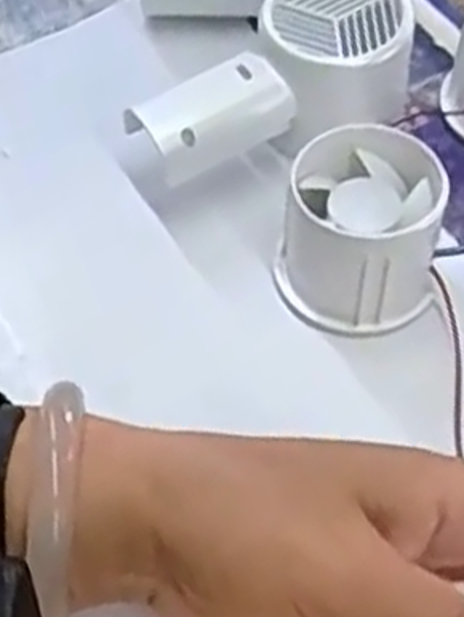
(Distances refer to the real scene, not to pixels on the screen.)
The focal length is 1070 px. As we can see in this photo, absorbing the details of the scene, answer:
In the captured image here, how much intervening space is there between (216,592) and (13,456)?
0.063 metres

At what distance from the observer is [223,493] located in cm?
26.2

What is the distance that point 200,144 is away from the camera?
390 mm

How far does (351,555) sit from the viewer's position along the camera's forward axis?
0.250m

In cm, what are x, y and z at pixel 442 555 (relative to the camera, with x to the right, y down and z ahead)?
(5.3, 6.3, 27.5)

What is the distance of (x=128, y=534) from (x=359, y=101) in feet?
0.682

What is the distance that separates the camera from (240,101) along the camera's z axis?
395mm

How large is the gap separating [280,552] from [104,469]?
53 millimetres

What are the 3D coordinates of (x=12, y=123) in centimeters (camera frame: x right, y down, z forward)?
(-9.3, -7.8, 44.3)

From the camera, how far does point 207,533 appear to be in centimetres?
26.3

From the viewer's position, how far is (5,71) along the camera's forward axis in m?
0.460

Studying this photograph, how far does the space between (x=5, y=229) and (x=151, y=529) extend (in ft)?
0.617

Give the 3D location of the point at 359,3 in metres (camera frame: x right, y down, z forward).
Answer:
(0.048, -0.115, 0.407)

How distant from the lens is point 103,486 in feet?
0.902

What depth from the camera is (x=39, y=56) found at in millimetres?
465

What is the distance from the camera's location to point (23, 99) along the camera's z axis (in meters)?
0.450

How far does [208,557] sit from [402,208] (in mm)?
153
